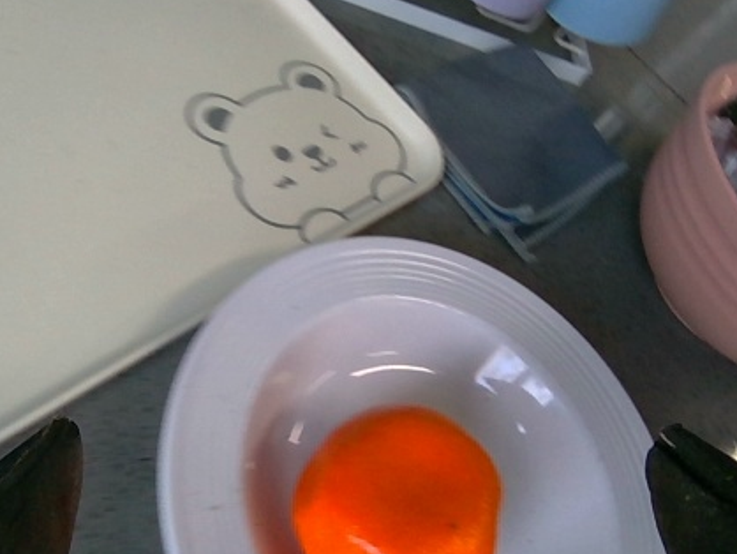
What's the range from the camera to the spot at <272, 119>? Around 37.9 cm.
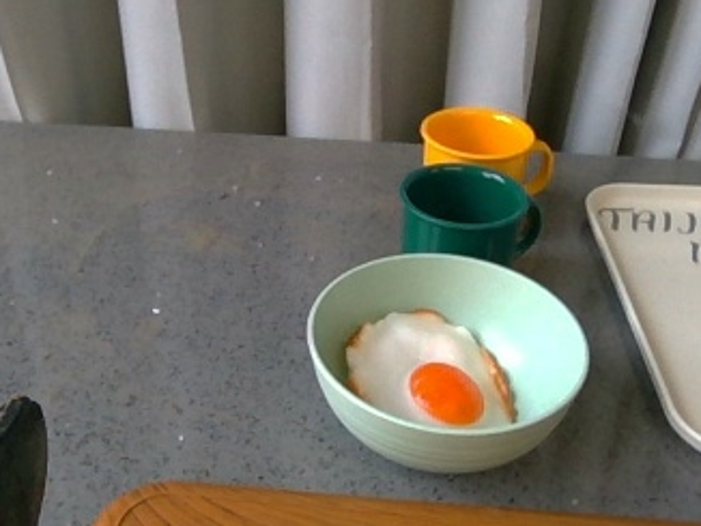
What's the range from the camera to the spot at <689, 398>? Around 45.3 cm.
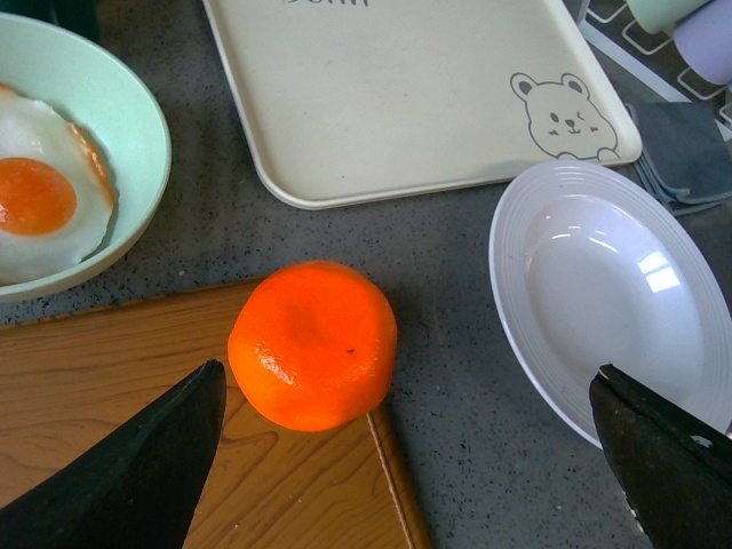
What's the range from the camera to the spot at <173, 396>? Around 8.5 cm.
